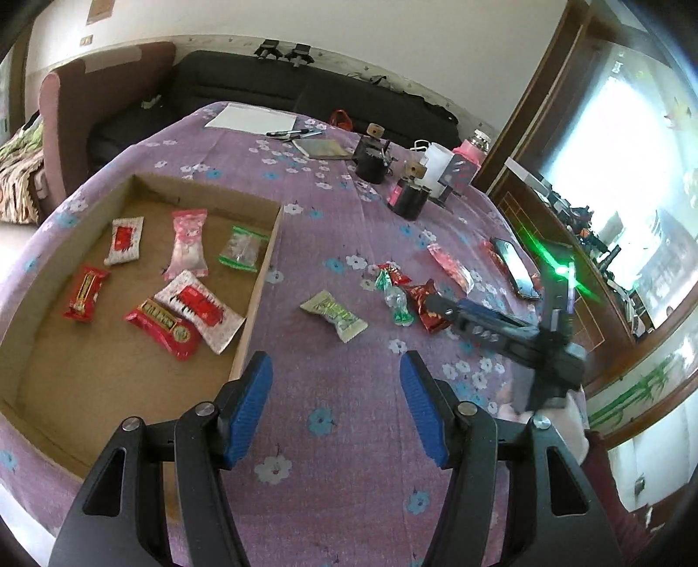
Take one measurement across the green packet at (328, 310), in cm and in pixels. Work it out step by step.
True size ≈ 5.7 cm
Opposite edges: (312, 297), (357, 334)
Apparent size = √((357 − 312)² + (334 − 297)²) = 58 px
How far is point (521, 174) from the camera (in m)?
1.08
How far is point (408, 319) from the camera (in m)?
0.28
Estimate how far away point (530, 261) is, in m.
0.50
